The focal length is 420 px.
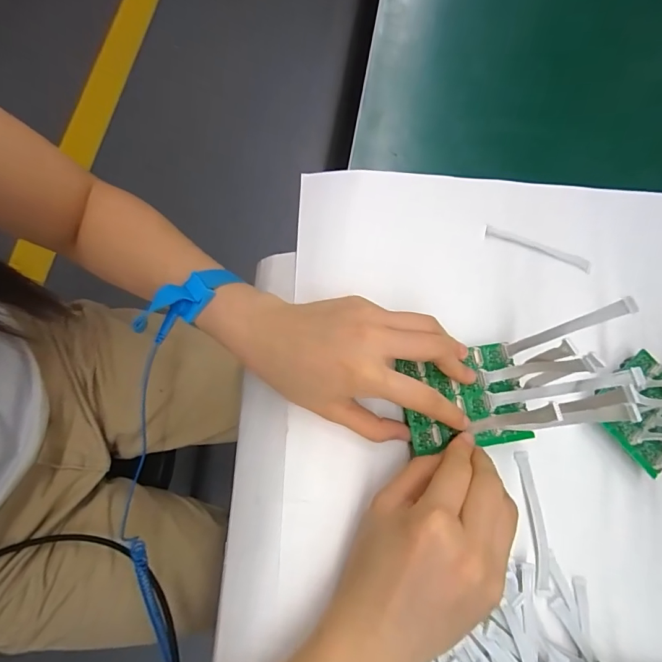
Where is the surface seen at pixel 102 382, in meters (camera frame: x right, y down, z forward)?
(-0.236, 0.053, 0.435)

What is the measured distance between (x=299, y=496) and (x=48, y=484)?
0.278m

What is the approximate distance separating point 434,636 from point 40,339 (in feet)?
1.432

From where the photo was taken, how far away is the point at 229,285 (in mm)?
301

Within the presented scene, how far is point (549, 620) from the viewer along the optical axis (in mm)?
272

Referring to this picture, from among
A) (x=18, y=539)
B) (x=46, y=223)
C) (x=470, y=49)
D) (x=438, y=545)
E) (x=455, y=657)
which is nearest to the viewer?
(x=438, y=545)

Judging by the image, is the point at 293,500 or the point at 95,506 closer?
the point at 293,500

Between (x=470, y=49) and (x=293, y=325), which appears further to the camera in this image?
(x=470, y=49)

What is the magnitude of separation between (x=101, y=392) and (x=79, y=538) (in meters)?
0.137

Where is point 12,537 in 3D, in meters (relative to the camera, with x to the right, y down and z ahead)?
(-0.286, 0.186, 0.378)

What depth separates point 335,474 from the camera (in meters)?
0.286

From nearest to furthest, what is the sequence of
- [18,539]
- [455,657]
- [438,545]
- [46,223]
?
[438,545], [455,657], [46,223], [18,539]

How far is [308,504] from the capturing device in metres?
0.279

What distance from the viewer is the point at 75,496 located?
419 millimetres

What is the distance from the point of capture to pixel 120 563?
1.357 ft

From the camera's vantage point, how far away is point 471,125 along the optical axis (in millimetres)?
384

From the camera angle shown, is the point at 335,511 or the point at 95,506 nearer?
the point at 335,511

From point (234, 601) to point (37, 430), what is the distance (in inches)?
9.32

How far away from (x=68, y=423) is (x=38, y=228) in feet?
0.649

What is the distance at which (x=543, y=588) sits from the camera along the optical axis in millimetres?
277

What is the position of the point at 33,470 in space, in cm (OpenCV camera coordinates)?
(-27.7, 13.0, 39.1)

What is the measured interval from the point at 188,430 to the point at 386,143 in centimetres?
35.7

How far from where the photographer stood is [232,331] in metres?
0.283
